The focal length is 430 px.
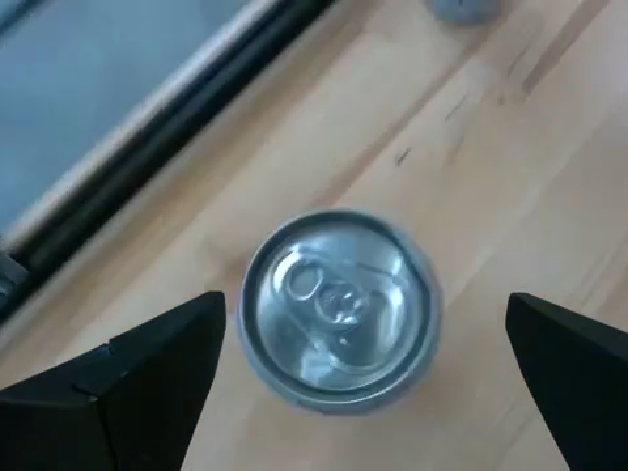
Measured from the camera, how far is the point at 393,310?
11.5cm

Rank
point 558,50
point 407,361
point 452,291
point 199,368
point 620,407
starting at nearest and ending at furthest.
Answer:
1. point 620,407
2. point 199,368
3. point 407,361
4. point 452,291
5. point 558,50

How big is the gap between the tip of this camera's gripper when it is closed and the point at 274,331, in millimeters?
28

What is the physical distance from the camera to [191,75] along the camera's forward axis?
264 mm

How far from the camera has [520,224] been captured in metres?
0.237

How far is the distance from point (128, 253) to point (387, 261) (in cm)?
18.9

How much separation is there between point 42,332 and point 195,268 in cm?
9.5

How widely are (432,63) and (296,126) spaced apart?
9.7cm

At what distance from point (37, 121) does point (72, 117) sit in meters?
0.111

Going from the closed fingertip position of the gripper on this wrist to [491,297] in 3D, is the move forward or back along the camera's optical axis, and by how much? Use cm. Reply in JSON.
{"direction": "forward", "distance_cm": 12.0}

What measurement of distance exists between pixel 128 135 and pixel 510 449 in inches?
10.78

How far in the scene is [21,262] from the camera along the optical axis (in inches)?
9.62

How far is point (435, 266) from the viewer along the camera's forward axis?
0.774 feet

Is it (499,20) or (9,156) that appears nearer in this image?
(499,20)

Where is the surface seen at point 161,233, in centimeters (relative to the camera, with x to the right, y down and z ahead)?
(-9.0, -0.1, 25.6)

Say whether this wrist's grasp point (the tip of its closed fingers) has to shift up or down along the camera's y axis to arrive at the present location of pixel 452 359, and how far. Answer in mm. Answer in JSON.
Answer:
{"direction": "down", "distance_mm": 46}

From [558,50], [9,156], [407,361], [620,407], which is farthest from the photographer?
[9,156]

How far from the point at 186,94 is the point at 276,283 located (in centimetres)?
18.5

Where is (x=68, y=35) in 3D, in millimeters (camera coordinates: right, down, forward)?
(-785, -640, 1386)

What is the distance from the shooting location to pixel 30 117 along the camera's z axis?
4.328ft

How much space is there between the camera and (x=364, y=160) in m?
0.256

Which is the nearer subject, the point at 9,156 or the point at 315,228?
the point at 315,228

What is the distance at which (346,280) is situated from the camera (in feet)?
0.383

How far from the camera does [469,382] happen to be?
21.9 centimetres

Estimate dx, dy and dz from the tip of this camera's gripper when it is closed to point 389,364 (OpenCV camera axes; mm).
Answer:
(5, 14, 3)

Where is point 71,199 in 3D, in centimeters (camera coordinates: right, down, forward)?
(-14.1, -2.1, 25.2)
